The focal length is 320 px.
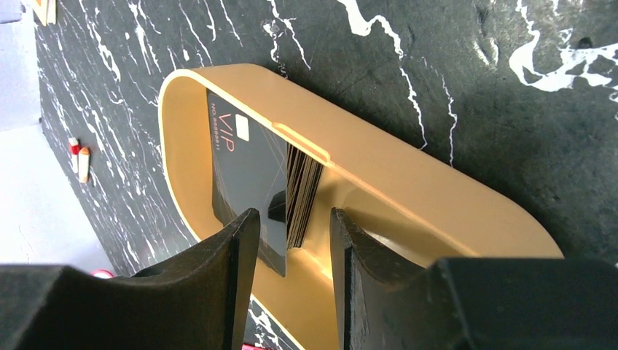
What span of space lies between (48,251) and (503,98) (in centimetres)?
89.8

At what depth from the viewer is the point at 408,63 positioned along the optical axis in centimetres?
11.2

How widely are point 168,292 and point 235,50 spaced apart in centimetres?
15.1

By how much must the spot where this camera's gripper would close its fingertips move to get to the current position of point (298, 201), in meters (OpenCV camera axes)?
(0.003, -0.006, 0.002)

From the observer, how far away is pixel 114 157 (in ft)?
1.313

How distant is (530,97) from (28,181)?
93.7 centimetres

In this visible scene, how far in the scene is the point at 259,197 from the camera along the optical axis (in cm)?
15.2

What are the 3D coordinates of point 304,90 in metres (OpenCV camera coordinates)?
(-0.002, -0.037, 0.134)

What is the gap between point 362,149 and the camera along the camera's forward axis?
0.103m

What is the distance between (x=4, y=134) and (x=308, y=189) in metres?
0.890

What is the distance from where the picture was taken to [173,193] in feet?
0.611

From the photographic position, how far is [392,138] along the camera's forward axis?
11.3 centimetres

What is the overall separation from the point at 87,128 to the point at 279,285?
0.430 meters

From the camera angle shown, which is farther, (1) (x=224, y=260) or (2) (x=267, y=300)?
(2) (x=267, y=300)

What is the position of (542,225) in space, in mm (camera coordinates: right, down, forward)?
(75, 15, 101)

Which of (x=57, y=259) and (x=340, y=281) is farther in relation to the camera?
(x=57, y=259)

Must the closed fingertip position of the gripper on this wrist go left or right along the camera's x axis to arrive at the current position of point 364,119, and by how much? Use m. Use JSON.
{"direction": "right", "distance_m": 0.031}

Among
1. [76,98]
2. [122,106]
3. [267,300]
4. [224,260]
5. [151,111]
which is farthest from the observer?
[76,98]

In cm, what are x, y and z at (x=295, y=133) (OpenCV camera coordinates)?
(-0.5, -1.4, 10.3)

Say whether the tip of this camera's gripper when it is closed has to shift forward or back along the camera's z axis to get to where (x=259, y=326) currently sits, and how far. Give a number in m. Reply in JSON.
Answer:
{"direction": "forward", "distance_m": 0.132}

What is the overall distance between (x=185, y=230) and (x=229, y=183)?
0.599ft

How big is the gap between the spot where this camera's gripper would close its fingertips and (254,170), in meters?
0.027

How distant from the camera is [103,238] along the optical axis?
676 millimetres

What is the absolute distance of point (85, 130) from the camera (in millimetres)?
453

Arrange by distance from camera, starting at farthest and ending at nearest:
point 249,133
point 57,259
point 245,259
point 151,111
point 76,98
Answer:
1. point 57,259
2. point 76,98
3. point 151,111
4. point 249,133
5. point 245,259

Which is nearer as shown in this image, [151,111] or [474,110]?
[474,110]

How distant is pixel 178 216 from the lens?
31.9 centimetres
